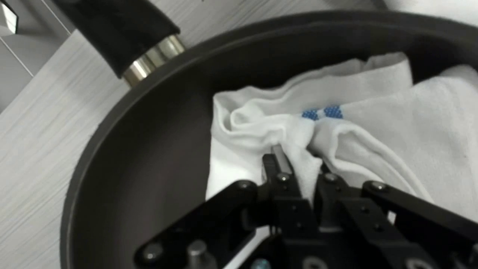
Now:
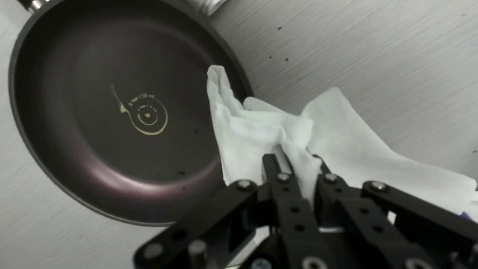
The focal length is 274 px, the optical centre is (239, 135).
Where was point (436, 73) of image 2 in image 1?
out of view
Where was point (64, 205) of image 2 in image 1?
out of view
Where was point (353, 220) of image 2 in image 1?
on the gripper
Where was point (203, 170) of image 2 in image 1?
out of view
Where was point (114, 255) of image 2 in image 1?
out of view
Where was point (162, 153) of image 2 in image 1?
out of view
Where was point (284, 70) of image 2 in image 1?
out of view
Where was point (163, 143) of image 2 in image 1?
out of view
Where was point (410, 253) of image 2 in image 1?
on the gripper
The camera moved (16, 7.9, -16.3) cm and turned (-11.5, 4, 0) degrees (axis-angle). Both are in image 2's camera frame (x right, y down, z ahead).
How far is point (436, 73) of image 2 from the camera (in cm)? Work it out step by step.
Same point in image 1: out of view, so can't triangulate
Estimated depth ~ 32.7 cm
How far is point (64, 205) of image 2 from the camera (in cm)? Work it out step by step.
Same point in image 1: out of view, so can't triangulate
Estimated depth ~ 48.8 cm
